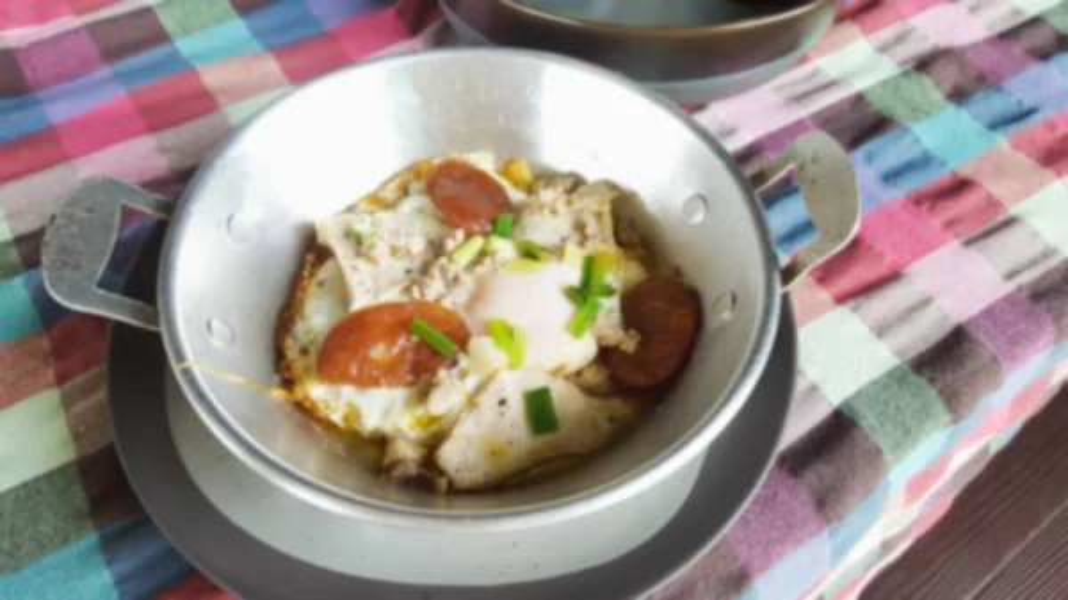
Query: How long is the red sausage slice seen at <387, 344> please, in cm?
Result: 4.0
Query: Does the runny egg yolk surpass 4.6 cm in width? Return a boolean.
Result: false
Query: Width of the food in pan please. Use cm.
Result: 11.4
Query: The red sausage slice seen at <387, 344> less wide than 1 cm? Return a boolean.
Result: false
